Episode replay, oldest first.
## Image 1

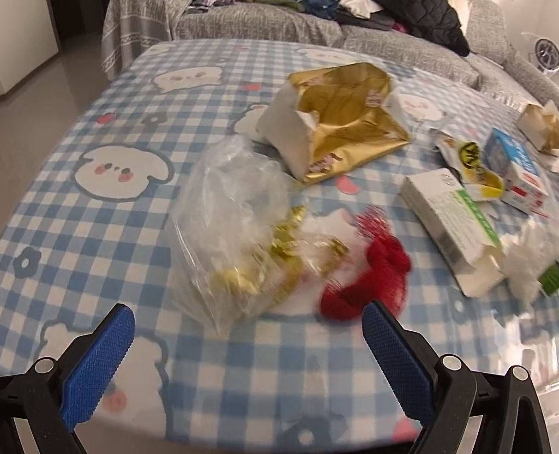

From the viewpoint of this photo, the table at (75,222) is one hundred eighty-seven millimetres away.
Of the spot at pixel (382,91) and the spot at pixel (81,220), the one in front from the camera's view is the spot at pixel (81,220).
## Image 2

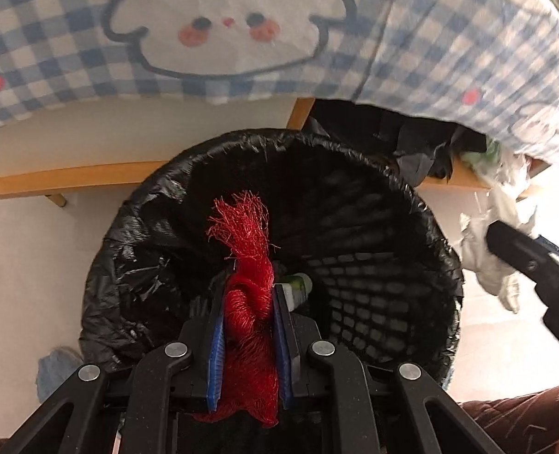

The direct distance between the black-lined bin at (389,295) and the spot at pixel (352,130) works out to one hundred ninety-two millimetres.
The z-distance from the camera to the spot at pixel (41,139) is one hundred ninety-eight millimetres.
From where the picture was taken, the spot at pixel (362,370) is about sixty-six millimetres away.
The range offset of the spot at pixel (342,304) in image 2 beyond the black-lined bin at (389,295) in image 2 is eighty-three millimetres.
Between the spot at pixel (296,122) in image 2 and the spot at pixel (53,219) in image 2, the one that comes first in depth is the spot at pixel (296,122) in image 2.
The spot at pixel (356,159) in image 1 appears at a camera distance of two hundred fifty millimetres.
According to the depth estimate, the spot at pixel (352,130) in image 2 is three hundred nineteen millimetres from the camera.
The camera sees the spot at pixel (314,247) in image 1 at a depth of one hundred eighty-three millimetres.
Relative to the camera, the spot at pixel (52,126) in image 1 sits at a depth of one thousand one hundred twenty-three millimetres.
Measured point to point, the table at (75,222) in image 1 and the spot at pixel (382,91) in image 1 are three hundred twenty-two millimetres apart.
